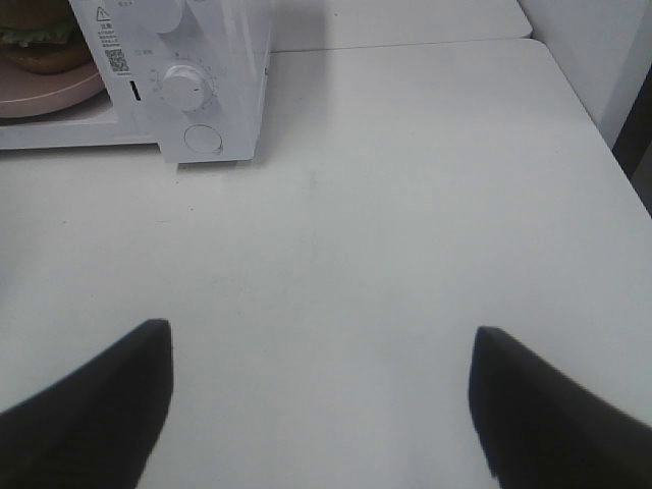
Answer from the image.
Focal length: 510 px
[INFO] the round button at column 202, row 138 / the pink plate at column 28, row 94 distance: 183 mm
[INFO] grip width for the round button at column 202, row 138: 35 mm
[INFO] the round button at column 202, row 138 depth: 494 mm
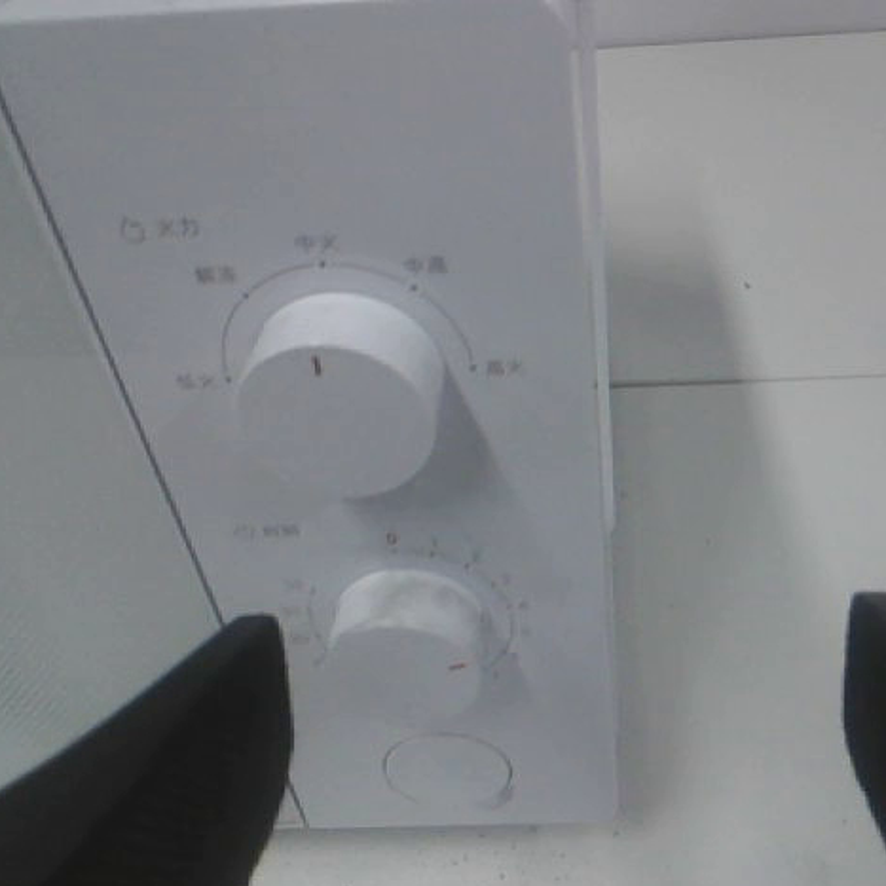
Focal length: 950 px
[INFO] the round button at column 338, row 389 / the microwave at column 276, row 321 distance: 17 mm
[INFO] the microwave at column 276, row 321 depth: 169 mm
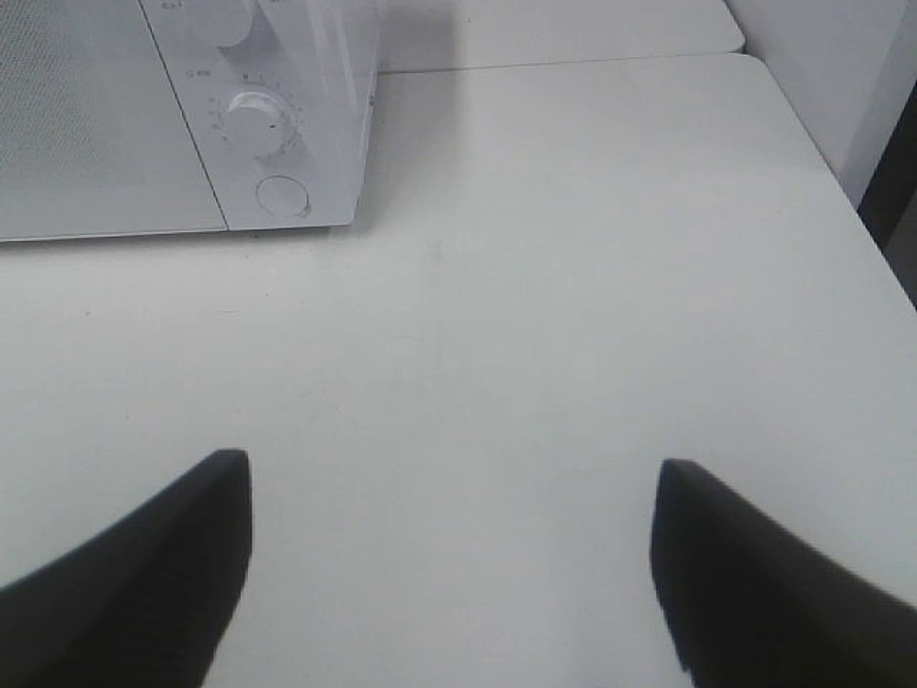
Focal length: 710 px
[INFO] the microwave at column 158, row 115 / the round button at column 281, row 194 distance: 89 mm
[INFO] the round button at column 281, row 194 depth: 493 mm
